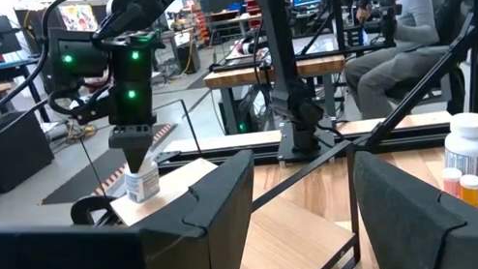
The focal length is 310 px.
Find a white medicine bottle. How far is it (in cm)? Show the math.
Position in the image: (141, 183)
Edges: (124, 182), (158, 178)
Size in pixels = sqrt((158 - 124)^2 + (182 - 178)^2) = 34 px
Actual size ≈ 5.7 cm
Depth = focal length * actual size / size in pixels = 310 * 5.7 / 34 = 52.0 cm
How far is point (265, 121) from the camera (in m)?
2.647
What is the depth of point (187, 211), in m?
0.063
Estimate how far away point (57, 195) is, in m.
2.463
